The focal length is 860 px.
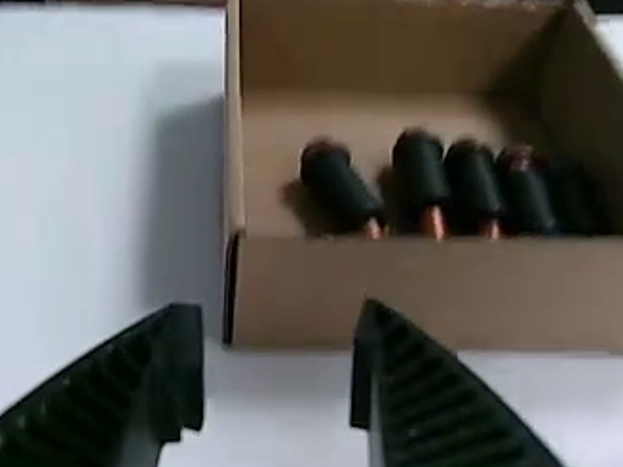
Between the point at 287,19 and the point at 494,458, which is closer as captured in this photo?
the point at 494,458

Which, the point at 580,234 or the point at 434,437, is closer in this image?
the point at 434,437

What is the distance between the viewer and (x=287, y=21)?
0.39 metres

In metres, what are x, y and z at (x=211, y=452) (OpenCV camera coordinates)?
(-0.030, 0.065, 0.258)

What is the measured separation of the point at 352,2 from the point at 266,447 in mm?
212

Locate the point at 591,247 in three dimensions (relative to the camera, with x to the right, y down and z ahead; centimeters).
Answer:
(8.6, 0.4, 27.2)

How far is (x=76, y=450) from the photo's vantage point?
0.324 feet

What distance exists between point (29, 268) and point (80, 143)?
0.266ft

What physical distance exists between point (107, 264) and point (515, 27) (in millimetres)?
218

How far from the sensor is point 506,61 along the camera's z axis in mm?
411

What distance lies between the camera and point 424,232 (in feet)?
1.09

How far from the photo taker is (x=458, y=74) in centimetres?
41.4

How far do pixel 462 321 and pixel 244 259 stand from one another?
79 millimetres

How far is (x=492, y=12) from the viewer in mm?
394

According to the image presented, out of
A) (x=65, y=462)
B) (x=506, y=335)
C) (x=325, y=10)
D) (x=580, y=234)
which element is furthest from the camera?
(x=325, y=10)

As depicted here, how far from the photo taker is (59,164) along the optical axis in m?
0.36

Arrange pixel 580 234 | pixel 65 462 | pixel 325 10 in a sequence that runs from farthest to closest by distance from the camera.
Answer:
1. pixel 325 10
2. pixel 580 234
3. pixel 65 462

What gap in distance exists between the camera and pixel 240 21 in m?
0.39

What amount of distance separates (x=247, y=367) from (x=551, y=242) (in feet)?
0.34

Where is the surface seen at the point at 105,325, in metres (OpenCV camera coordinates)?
(-0.071, 0.032, 0.291)

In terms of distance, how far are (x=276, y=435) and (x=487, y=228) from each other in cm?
11.9

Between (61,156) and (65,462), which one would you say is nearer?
(65,462)

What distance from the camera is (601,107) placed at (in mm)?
363
